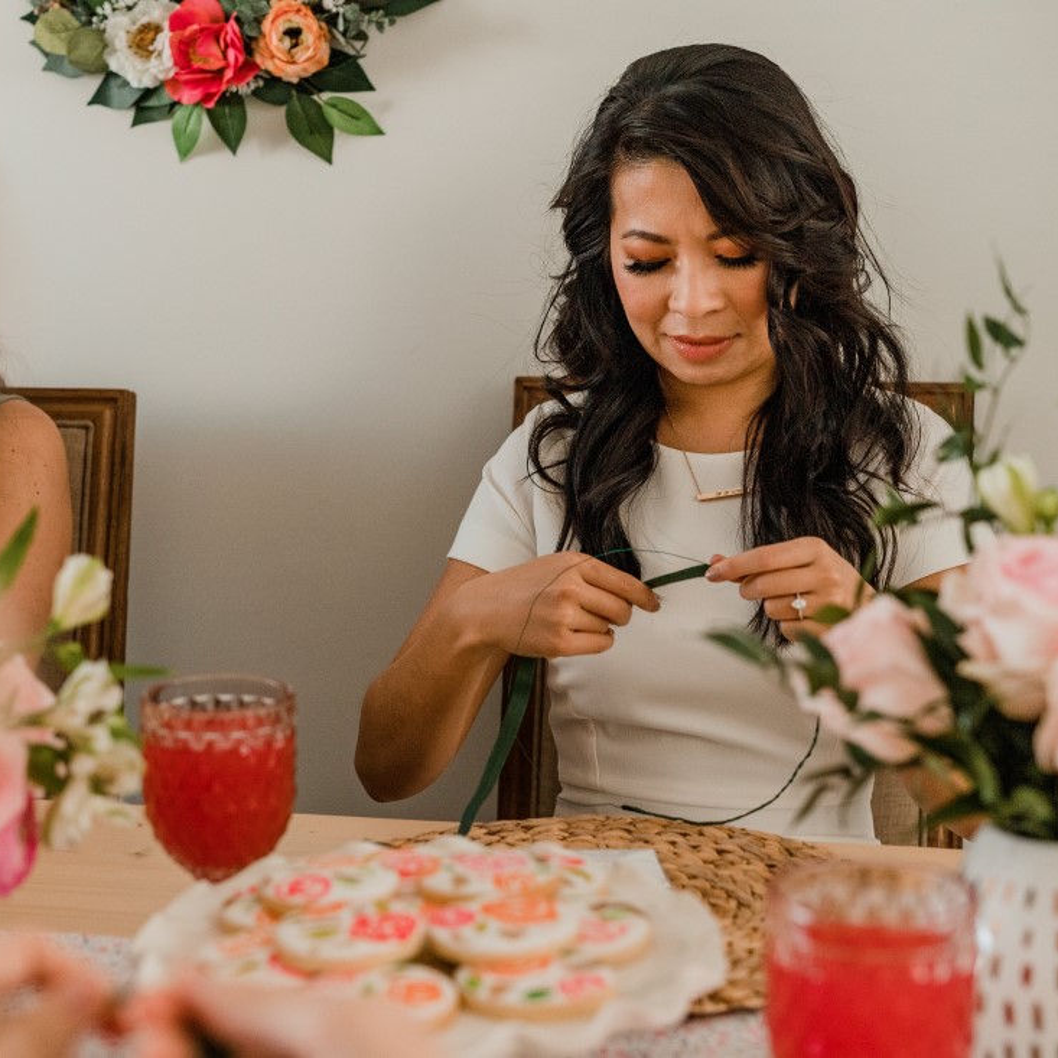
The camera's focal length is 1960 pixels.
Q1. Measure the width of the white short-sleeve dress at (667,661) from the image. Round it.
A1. About 41 cm, judging by the image.

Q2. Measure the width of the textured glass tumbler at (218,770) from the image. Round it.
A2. About 8 cm, judging by the image.

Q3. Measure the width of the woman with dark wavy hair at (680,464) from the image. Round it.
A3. About 34 cm, judging by the image.

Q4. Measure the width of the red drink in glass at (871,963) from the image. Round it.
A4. About 8 cm, judging by the image.

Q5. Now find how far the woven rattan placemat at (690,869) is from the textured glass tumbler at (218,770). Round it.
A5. About 29 cm apart.

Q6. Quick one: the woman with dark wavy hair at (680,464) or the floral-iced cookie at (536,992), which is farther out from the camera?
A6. The woman with dark wavy hair is further away.

